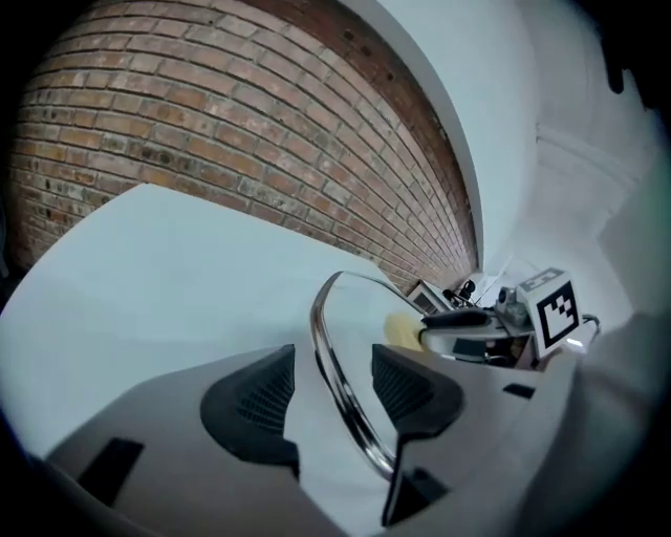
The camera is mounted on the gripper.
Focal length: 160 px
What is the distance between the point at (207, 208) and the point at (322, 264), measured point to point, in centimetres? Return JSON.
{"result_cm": 30.2}
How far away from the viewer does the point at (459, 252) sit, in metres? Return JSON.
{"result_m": 1.454}
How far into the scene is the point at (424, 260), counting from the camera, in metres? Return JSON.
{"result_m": 1.184}
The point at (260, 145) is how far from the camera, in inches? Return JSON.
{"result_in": 14.2}
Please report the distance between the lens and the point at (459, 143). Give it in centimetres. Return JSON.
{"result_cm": 49.0}
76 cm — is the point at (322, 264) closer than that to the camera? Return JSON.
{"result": true}
